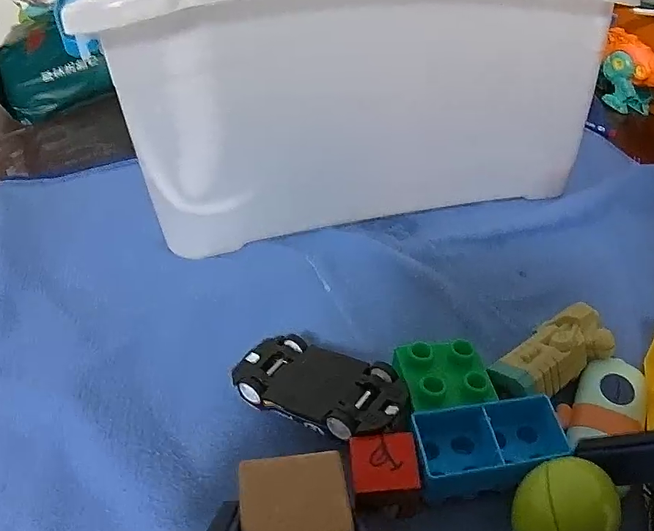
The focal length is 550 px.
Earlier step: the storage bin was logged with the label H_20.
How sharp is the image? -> Slightly soft, but clear enough
Checking: how far is the white plastic bin at 356,93 from the toy dinosaur at 635,71? A rough figure will do. -> The estimated distance from the toy dinosaur at 635,71 to the white plastic bin at 356,93 is 34 cm.
Depth to the toy dinosaur at 635,71, please. A rough figure will do. -> From the lens, the toy dinosaur at 635,71 is about 42 cm away.
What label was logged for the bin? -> H_20
For the log: distance between the blue cloth at 78,349 and the green brick at 444,371? A rough figure will do. -> Straight-line distance, the blue cloth at 78,349 to the green brick at 444,371: 15 cm.
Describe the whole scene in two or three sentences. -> A large white plastic bin stands on a blue cloth. In front of it is a cluster of small toys, including an upside-down black car, coloured blocks and a green ball. More colourful items are partly visible in the background on either side of the bin.
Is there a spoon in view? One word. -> No
What's the range from the camera to the blue brick at 488,444? A rough figure will do. -> The camera's distance to the blue brick at 488,444 comes out to 15 cm.
